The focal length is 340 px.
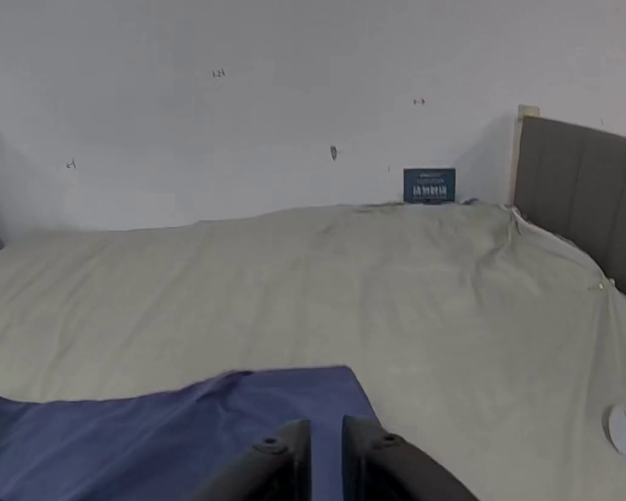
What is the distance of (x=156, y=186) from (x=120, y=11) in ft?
2.096

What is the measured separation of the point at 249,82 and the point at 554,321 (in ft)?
3.291

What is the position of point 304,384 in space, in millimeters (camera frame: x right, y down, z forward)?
(-11, 161, 392)

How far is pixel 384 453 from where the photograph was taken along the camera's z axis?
0.247 feet

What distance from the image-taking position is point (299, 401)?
373 mm

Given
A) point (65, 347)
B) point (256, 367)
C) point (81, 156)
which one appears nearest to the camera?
point (256, 367)

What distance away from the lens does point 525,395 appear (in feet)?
1.166

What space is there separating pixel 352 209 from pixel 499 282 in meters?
0.517

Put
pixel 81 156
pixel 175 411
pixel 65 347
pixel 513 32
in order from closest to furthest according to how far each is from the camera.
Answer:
pixel 175 411
pixel 65 347
pixel 513 32
pixel 81 156

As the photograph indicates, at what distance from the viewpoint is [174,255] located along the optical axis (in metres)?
0.838

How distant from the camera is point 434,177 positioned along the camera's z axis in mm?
1069

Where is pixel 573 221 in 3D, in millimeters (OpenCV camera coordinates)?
(603, -77, 649)

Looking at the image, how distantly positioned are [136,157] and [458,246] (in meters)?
1.049

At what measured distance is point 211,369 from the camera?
0.466 m

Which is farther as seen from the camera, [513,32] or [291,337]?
[513,32]

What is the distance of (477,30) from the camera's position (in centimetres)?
86.1

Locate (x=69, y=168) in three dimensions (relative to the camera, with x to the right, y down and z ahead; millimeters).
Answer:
(-930, -326, 1091)

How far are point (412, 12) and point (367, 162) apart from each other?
0.504 metres

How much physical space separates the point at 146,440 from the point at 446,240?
711 mm

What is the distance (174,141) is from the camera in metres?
1.053

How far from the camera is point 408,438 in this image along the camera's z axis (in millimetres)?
339

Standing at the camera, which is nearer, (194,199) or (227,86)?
(227,86)

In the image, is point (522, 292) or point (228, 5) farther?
point (228, 5)
